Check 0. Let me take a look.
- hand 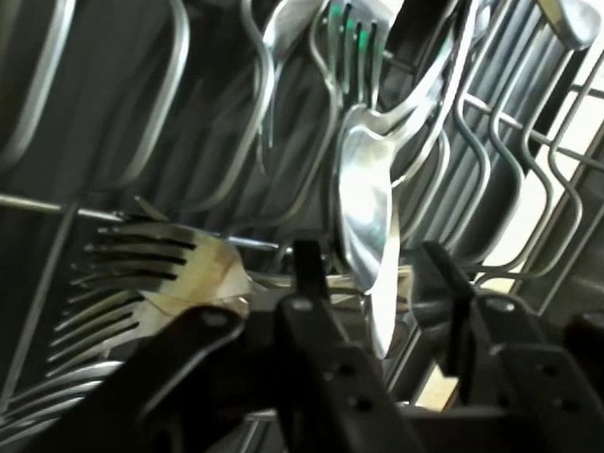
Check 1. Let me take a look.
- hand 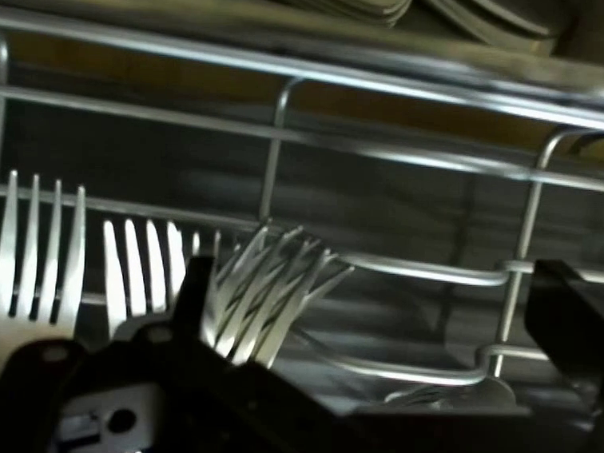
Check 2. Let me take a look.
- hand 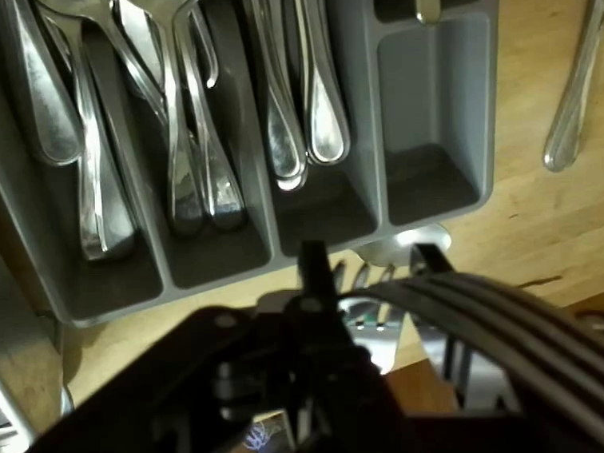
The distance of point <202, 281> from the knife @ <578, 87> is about 267 millimeters.
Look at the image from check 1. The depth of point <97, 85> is 184 millimeters.
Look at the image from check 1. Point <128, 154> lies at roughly 192 millimeters from the camera.
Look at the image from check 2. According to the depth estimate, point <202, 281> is 318 millimeters from the camera.
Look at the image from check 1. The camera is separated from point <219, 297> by 180 millimeters.
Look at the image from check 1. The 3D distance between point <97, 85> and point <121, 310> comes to 73 millimeters.
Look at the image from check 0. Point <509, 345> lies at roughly 109 millimeters from the camera.
